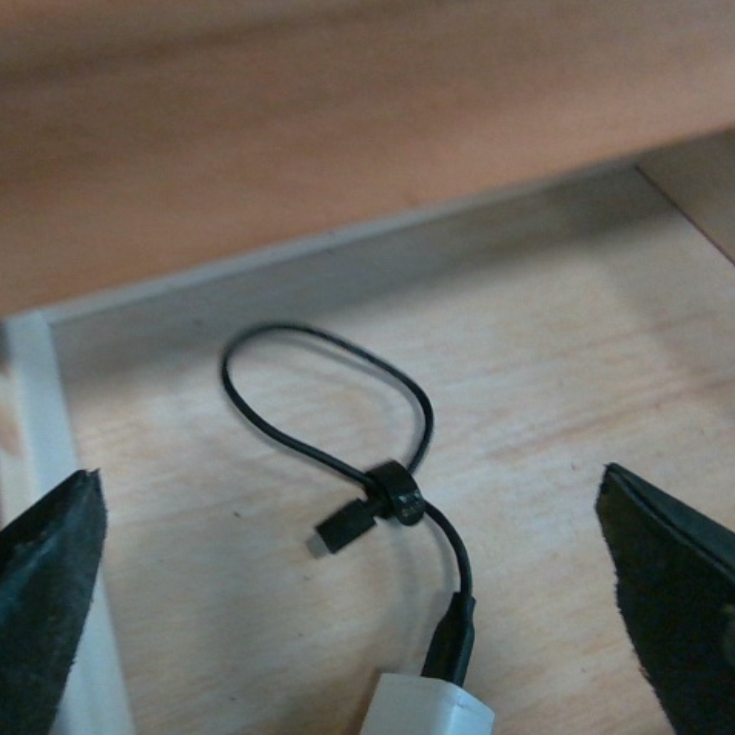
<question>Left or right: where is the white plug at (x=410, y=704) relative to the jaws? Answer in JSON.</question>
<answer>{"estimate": "right"}</answer>
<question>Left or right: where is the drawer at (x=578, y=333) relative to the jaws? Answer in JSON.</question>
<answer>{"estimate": "right"}</answer>
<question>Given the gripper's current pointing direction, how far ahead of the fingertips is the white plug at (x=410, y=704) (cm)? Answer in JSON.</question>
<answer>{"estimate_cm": 3}</answer>
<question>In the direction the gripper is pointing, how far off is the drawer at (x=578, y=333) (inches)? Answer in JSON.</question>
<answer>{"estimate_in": 7}</answer>
